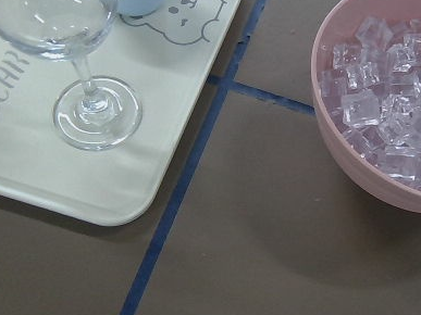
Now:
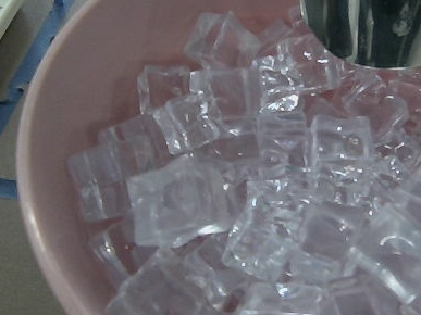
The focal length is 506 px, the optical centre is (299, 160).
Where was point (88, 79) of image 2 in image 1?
[322, 47]
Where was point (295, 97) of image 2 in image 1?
[409, 65]
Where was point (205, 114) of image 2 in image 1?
[369, 73]
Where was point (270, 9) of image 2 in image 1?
[399, 17]
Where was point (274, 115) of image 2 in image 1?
[397, 74]
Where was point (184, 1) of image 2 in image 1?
[361, 11]
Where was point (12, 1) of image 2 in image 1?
out of view
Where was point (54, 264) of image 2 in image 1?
[326, 120]
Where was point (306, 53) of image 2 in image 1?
[415, 44]
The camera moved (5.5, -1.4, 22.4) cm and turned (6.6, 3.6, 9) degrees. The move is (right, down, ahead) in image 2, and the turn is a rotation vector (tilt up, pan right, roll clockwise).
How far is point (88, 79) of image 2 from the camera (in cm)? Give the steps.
In image 1: (322, 47)
Lens distortion: small
With the camera's turn undone = (322, 47) rotated by (-6.6, -3.6, -9) degrees = (277, 107)
Disparity in x = 277 - 88 = 189 px
Pixels from centre = 277 - 299 = -22 px
Depth = (focal length × move right - pixels from centre × move ahead) / disparity = (506 × 5.5 - (-22) × 22.4) / 189 = (2783 - (-492.8)) / 189 = 3275.8 / 189 = 17.3 cm
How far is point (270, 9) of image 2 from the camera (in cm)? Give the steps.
In image 1: (399, 17)
Lens distortion: small
With the camera's turn undone = (399, 17) rotated by (-6.6, -3.6, -9) degrees = (346, 68)
Disparity in x = 346 - 270 = 76 px
Pixels from centre = 346 - 299 = 47 px
Depth = (focal length × move right - pixels from centre × move ahead) / disparity = (506 × 5.5 - 47 × 22.4) / 76 = (2783 - 1052.8) / 76 = 1730.2 / 76 = 22.8 cm
